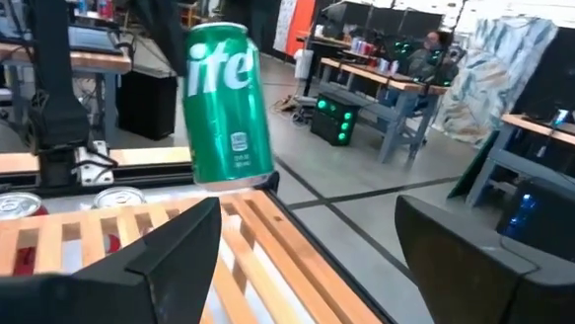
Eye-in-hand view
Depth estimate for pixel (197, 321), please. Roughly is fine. 9 cm.
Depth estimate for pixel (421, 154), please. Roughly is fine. 404 cm.
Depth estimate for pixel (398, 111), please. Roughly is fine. 348 cm.
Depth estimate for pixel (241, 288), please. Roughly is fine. 24 cm.
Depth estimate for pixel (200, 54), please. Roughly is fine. 23 cm.
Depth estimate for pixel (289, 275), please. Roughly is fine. 25 cm.
